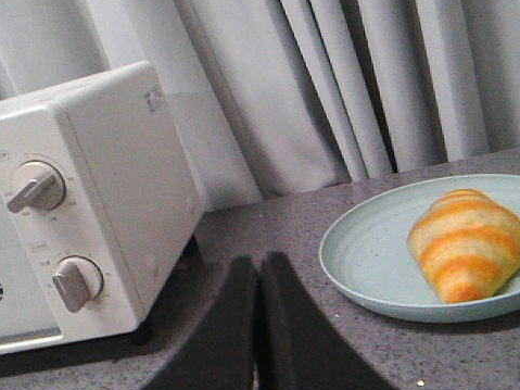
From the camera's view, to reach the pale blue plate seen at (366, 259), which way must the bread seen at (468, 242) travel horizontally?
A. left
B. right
A
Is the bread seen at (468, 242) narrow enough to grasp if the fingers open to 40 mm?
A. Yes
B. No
B
